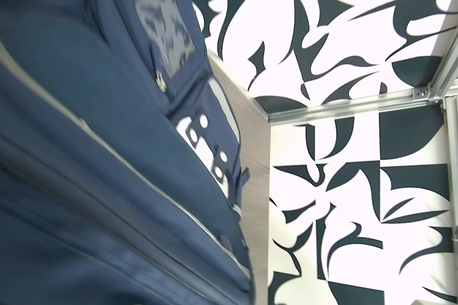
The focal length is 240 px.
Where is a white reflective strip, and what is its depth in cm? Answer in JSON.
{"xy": [213, 83], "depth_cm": 36.0}
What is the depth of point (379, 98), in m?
0.667
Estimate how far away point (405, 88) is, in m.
0.628
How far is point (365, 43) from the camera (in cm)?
48.8
